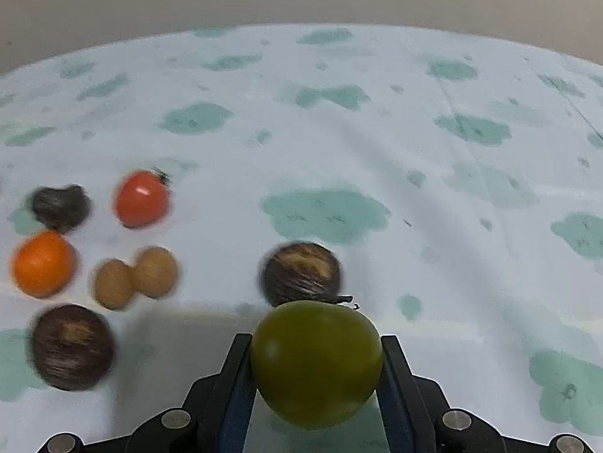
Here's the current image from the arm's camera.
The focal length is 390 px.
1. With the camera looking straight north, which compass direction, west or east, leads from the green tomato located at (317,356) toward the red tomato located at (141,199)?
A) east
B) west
B)
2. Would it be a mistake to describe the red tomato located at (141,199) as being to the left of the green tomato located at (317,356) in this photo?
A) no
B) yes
A)
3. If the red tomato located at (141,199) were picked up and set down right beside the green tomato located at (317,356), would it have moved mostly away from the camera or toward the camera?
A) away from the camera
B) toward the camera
B)
